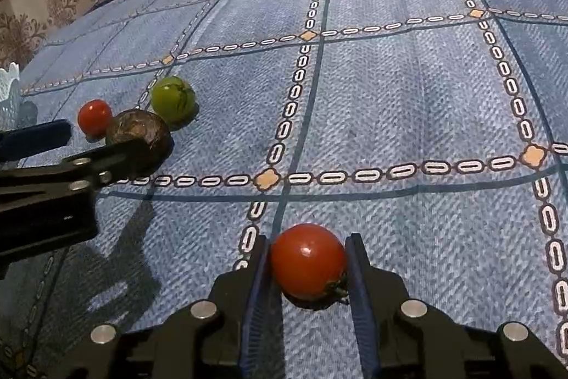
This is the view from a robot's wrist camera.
Someone says the green tomato at (172,97) is nearer to the camera than the small red tomato at (306,253). Are they right? -> No.
First claim: the green tomato at (172,97) is closer to the camera than the small red tomato at (306,253). Second claim: the small red tomato at (306,253) is closer to the camera than the green tomato at (172,97). Which should be rejected, the first claim or the second claim? -> The first claim.
Suppose I flip the picture like a mirror. Where does the small red tomato at (306,253) land relative to the green tomato at (172,97): left or right? -> Left.
After a quarter turn clockwise of the image, which of the green tomato at (172,97) or the small red tomato at (306,253) lies closer to the left edge? -> The small red tomato.
Would choosing the green tomato at (172,97) be an error if the request was for whichever of the green tomato at (172,97) and the small red tomato at (306,253) is further left in the image? -> No.
